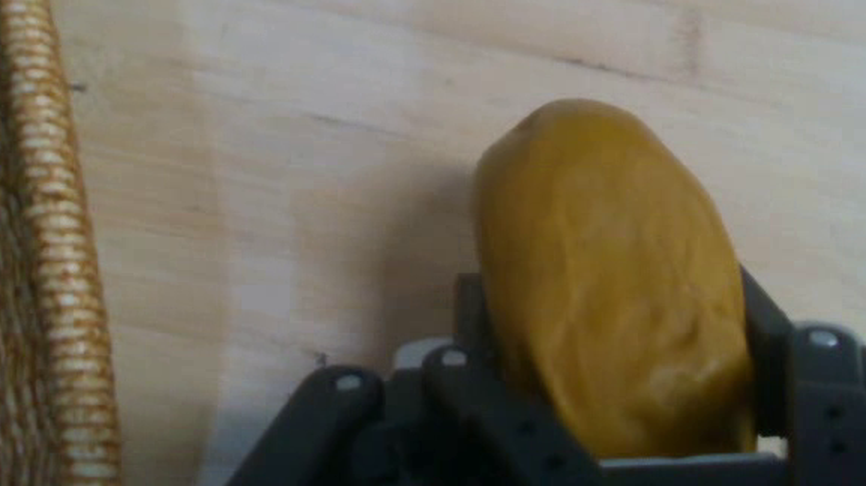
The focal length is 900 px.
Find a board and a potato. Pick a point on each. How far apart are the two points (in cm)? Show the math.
Board: pixel (329, 32), depth ≈ 25.0 cm
Potato: pixel (614, 269), depth ≈ 15.1 cm
Difference in the image plane ≈ 8.0 cm
Depth difference = 25.0 − 15.1 = 9.9 cm
Total distance = √(difference in the image plane² + depth difference²) = √(8.0² + 9.9²) = 12.7 cm
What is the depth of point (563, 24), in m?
0.26
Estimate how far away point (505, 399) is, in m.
0.12
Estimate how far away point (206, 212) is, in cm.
23.1
